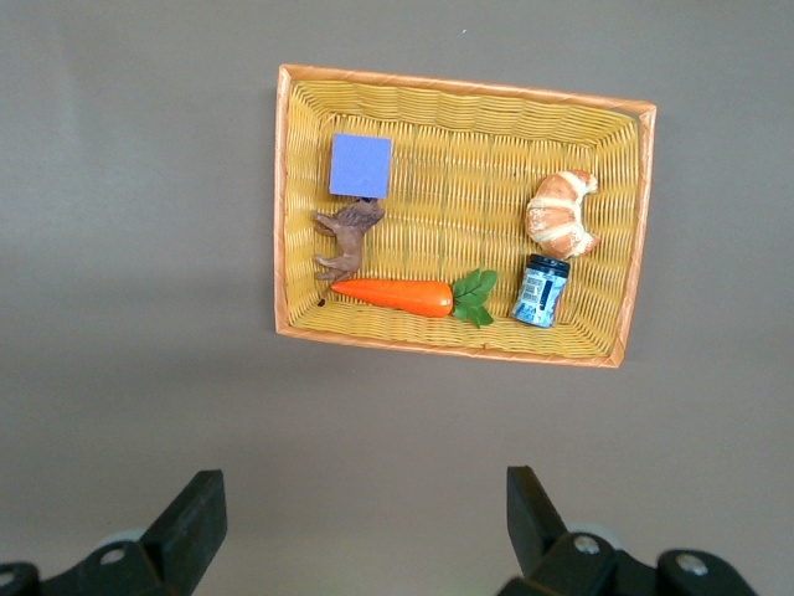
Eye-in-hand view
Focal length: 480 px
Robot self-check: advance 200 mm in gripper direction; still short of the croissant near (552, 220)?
Yes.
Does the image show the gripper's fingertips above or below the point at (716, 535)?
Above.
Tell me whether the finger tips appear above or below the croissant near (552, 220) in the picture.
Below.
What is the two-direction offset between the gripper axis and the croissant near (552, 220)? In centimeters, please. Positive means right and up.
[+18, +10]
